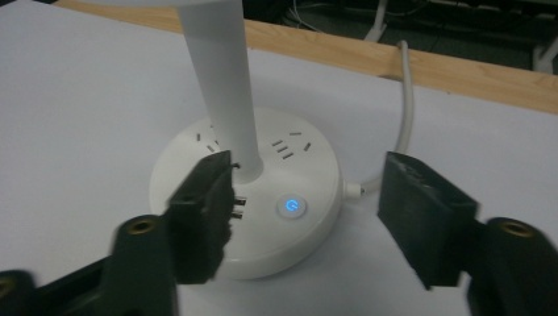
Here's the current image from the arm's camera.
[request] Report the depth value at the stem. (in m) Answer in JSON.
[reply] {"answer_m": 0.119}
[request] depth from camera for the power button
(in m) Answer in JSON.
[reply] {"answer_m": 0.156}
